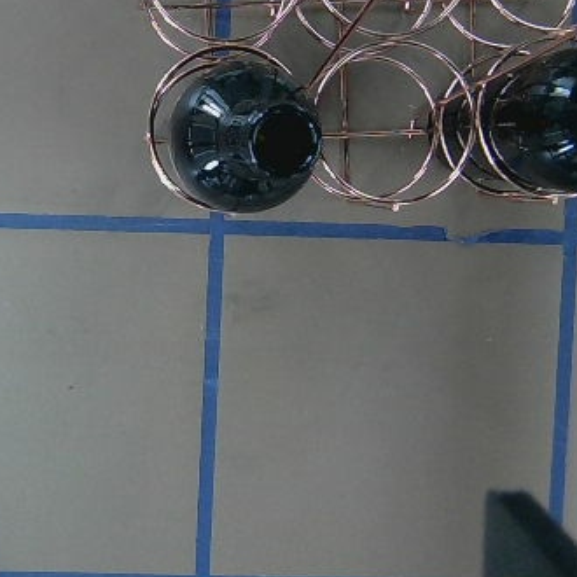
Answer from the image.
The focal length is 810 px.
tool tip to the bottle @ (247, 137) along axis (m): 0.13
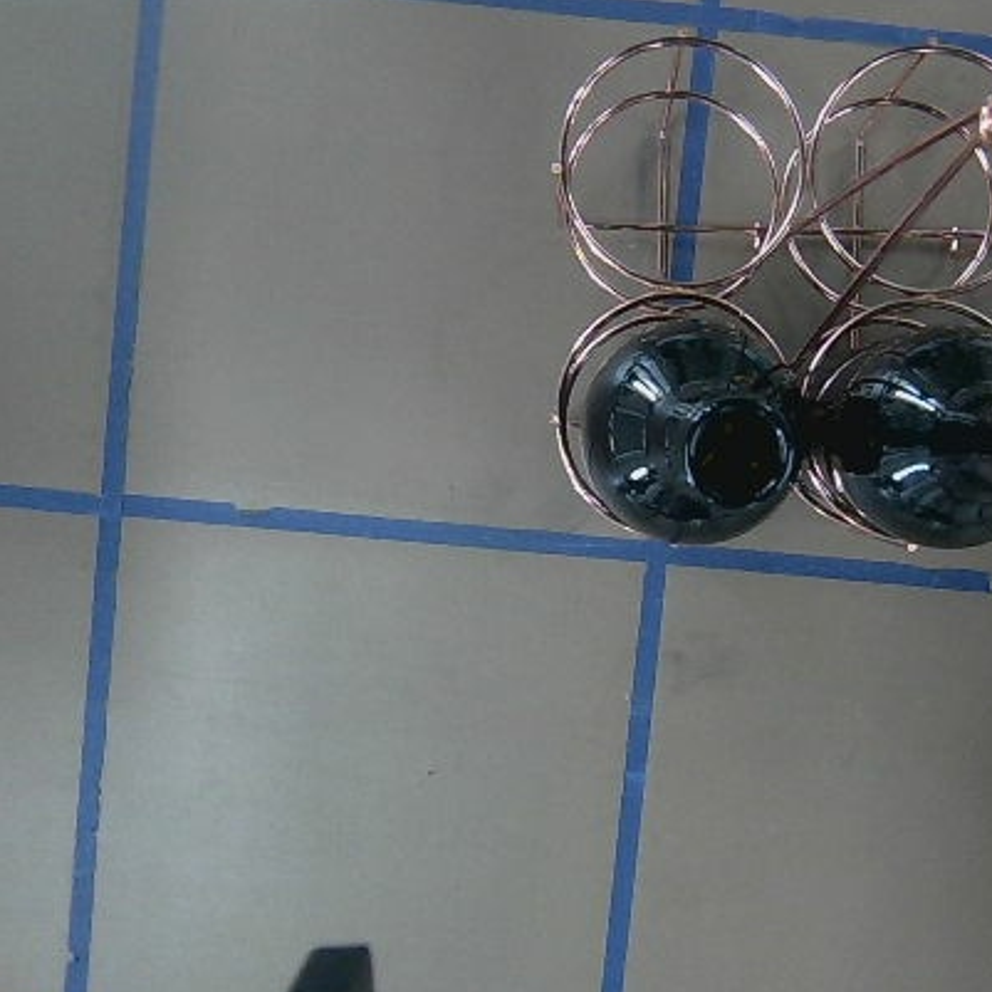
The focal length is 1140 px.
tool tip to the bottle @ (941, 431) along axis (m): 0.18
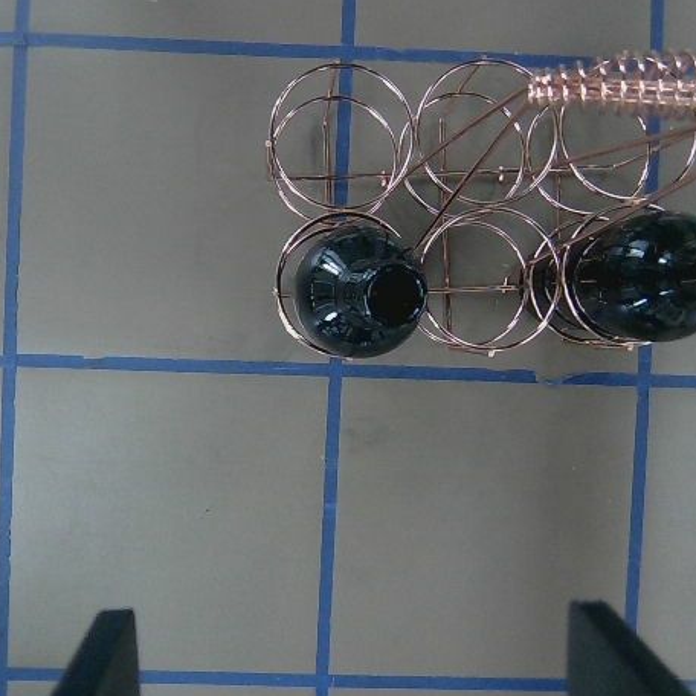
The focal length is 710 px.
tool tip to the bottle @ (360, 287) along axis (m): 0.14
